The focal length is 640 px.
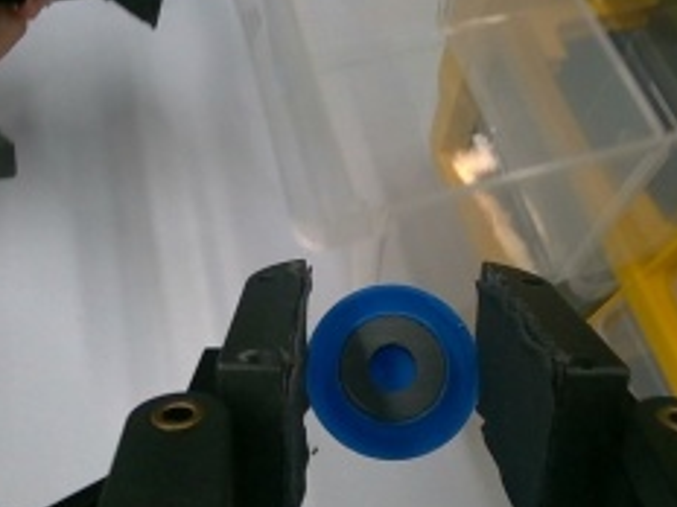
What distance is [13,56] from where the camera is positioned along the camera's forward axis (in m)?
0.388

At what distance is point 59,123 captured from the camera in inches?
14.45

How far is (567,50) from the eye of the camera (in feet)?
0.544

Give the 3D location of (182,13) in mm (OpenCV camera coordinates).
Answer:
(-101, -155, 410)

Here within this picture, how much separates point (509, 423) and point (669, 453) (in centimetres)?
2.3

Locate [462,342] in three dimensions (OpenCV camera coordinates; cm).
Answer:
(1.7, 1.2, 8.9)

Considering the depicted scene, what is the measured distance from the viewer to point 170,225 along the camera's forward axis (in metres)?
0.342

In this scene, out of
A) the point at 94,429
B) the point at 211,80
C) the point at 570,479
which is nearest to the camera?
the point at 570,479

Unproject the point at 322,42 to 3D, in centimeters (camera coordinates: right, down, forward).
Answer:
(-1.0, -13.4, 40.5)

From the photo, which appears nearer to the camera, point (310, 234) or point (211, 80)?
point (310, 234)

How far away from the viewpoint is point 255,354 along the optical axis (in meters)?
0.074

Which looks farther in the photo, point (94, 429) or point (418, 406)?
point (94, 429)

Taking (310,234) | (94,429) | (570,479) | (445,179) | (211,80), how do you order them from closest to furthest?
1. (570,479)
2. (310,234)
3. (94,429)
4. (445,179)
5. (211,80)

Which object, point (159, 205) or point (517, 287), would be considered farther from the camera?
point (159, 205)

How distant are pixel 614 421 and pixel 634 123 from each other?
9.7cm

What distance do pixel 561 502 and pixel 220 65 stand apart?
1.198 feet

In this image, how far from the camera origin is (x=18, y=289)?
32.1 centimetres

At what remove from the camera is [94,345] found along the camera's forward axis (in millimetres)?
310

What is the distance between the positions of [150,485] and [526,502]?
0.046 metres

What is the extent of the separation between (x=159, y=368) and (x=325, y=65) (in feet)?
0.690

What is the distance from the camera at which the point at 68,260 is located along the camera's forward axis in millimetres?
329

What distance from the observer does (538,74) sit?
0.184 meters

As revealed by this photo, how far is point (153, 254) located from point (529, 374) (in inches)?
11.23
